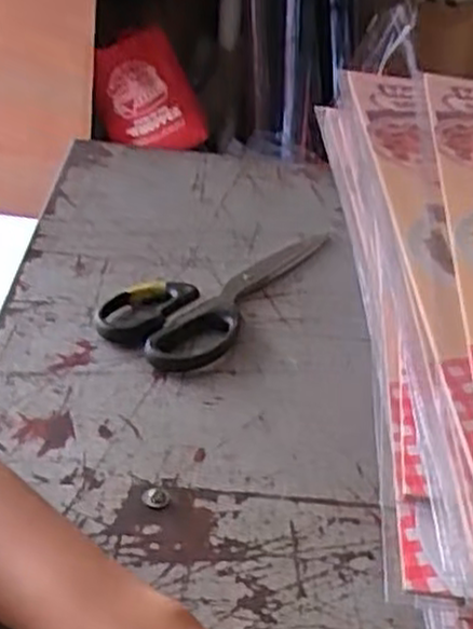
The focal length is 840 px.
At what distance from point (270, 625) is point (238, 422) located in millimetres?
120

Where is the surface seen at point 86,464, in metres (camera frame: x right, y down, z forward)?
(-0.068, 0.068, 0.377)

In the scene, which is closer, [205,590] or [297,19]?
[205,590]

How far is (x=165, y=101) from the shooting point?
2195mm

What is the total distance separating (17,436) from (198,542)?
0.104m

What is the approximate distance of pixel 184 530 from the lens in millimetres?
349

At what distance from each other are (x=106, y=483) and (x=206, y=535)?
5.3cm

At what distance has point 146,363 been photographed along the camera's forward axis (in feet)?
1.445

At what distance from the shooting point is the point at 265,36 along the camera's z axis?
8.131 ft

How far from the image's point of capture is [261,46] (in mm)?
2467

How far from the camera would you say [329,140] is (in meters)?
0.736

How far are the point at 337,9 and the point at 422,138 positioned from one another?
7.243ft

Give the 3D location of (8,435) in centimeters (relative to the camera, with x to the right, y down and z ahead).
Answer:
(-10.7, 5.7, 38.9)

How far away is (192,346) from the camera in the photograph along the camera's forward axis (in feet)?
1.485

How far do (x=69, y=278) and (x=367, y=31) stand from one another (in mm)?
2252

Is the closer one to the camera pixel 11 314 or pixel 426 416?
pixel 426 416

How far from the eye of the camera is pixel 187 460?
0.385 m

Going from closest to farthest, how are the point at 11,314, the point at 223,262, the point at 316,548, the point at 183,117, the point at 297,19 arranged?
1. the point at 316,548
2. the point at 11,314
3. the point at 223,262
4. the point at 183,117
5. the point at 297,19

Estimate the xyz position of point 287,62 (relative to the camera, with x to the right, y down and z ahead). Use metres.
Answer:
(0.147, -0.720, 2.490)

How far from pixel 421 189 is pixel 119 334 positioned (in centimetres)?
23.8

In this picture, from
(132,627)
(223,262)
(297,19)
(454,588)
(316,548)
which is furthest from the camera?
(297,19)

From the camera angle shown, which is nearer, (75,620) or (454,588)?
(75,620)

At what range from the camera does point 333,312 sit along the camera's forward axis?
0.512 meters
